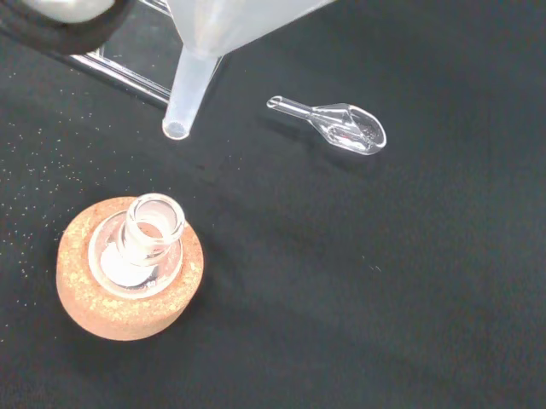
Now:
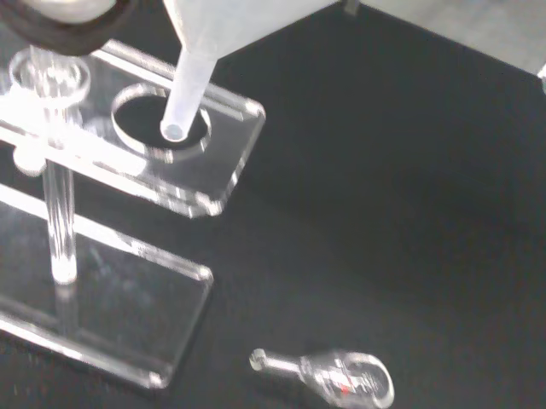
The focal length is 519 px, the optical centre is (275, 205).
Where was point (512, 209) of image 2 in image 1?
[490, 36]
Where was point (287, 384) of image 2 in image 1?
[297, 125]
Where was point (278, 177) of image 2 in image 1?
out of view
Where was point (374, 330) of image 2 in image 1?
[370, 102]
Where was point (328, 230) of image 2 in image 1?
[331, 22]
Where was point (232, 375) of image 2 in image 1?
[251, 112]
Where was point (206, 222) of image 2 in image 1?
out of view
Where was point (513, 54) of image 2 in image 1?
out of view
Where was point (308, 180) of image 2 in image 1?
out of view
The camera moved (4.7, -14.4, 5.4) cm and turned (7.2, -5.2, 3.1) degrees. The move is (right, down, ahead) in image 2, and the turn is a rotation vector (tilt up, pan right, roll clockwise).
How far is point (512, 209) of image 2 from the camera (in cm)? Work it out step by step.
Same point in image 1: (490, 36)
Lens distortion: small
Without the rotation = (490, 36) rotated by (-7.2, 5.2, -3.1) degrees = (531, 88)
Parallax in y = 88 - 209 = -121 px
Pixels from centre = 88 - 205 = -117 px
Depth = (focal length × move down - pixels from centre × move ahead) / parallax = (519 × (-14.4) - (-117) × 5.4) / (-121) = (-7473.6 - (-631.8)) / (-121) = -6841.8 / (-121) = 56.5 cm
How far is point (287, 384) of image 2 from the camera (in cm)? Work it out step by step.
Same point in image 1: (297, 125)
Lens distortion: small
Without the rotation = (297, 125) rotated by (-7.2, 5.2, -3.1) degrees = (341, 188)
Parallax in y = 188 - 384 = -196 px
Pixels from centre = 188 - 205 = -17 px
Depth = (focal length × move down - pixels from centre × move ahead) / parallax = (519 × (-14.4) - (-17) × 5.4) / (-196) = (-7473.6 - (-91.8)) / (-196) = -7381.8 / (-196) = 37.7 cm
